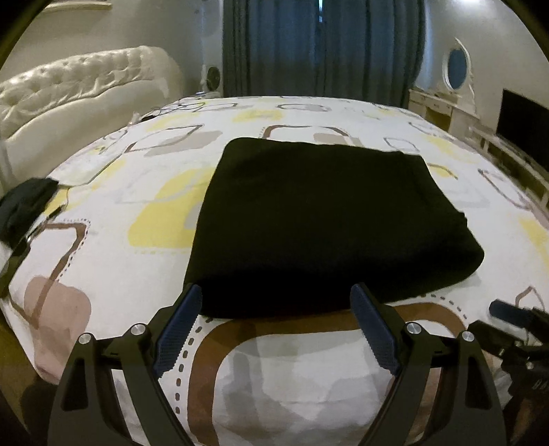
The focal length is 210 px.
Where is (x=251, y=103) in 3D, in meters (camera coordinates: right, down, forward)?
(-0.133, -0.681, 1.081)

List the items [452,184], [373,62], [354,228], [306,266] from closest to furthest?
[306,266], [354,228], [452,184], [373,62]

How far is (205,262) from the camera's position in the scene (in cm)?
13.5

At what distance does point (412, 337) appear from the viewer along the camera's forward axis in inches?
2.31

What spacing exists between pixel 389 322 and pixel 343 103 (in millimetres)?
1454

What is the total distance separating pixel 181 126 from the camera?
0.70 meters

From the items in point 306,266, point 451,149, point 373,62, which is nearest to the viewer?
point 306,266

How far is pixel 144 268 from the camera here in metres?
0.19

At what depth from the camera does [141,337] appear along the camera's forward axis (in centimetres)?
5.9

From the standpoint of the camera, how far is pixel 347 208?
176 mm

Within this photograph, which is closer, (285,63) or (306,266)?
(306,266)

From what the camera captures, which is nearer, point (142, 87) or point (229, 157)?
point (229, 157)

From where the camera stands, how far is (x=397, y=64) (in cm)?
211.2

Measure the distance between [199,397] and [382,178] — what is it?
267mm

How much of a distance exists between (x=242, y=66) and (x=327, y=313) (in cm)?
328.6

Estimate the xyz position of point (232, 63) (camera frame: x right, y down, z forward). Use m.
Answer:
(-0.618, -2.290, 2.397)

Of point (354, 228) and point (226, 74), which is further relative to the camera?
point (226, 74)

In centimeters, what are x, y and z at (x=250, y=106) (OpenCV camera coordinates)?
(-12.1, -58.6, 95.8)

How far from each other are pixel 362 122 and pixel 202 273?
82.2 cm

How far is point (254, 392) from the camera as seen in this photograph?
0.10 metres

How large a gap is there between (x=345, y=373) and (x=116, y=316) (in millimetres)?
194

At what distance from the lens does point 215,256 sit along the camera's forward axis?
137mm

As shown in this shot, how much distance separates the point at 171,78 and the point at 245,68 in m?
1.61
